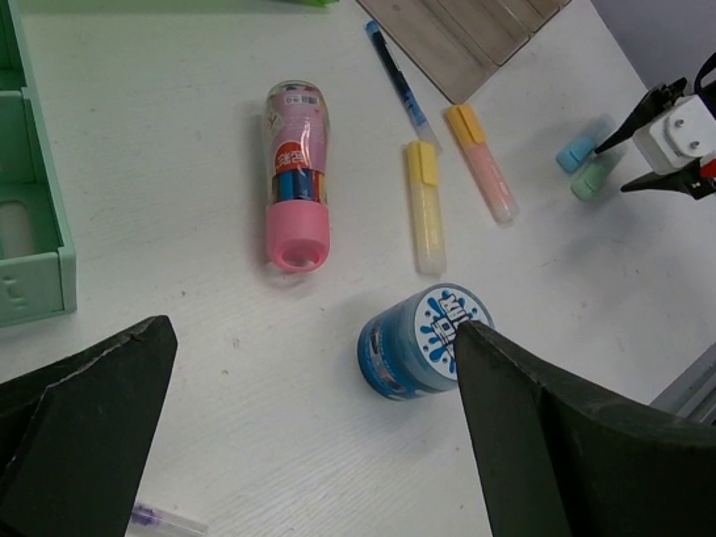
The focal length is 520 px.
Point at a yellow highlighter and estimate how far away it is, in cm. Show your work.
Location: (421, 152)
Endpoints: (420, 143), (433, 275)
Size in the image = sqrt((433 - 420)^2 + (275 - 143)^2) = 133 px
Real size: about 11.3 cm
Distance = focal length * real size / size in the image = 520 * 11.3 / 133 = 44.2 cm
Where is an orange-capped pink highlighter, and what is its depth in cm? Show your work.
Location: (461, 116)
Endpoints: (456, 105), (509, 222)
Size in the image = sqrt((509 - 456)^2 + (222 - 105)^2) = 128 px
Real size: about 11.9 cm
Distance = focal length * real size / size in the image = 520 * 11.9 / 128 = 48.3 cm
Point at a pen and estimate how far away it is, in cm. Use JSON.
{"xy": [421, 122], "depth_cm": 46.1}
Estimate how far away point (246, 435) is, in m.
0.310
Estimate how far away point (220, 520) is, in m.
0.288
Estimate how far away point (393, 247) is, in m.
0.405
